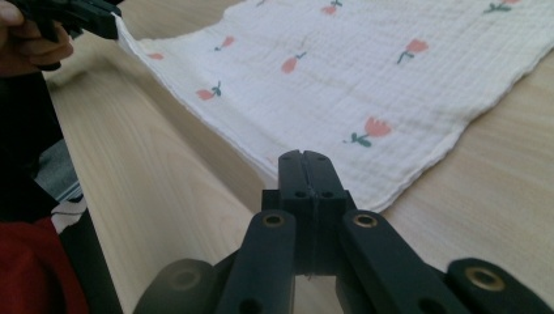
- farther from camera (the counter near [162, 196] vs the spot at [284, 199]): The counter near [162, 196].
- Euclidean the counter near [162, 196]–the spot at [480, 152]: 19 cm.
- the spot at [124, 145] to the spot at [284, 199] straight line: 21 cm.
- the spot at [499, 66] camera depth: 17 cm.
